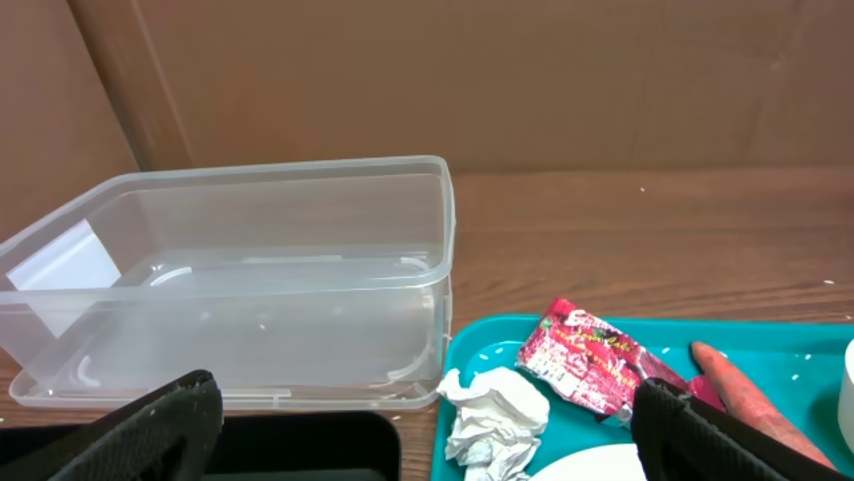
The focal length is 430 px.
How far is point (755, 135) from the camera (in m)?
0.556
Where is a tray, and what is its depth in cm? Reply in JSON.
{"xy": [787, 354], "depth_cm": 30.2}
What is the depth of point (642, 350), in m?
0.285
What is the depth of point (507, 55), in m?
0.538
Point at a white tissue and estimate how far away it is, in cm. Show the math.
Location: (502, 406)
Opposite edges: (454, 424), (545, 424)
Apparent span = 545 - 454 = 91 px
Real span ≈ 5.0 cm
Distance = focal length · real span / apparent span = 430 · 5.0 / 91 = 23.6 cm
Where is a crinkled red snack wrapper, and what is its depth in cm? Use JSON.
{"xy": [579, 353], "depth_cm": 29.2}
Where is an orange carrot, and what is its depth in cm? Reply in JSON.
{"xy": [749, 405], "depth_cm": 24.8}
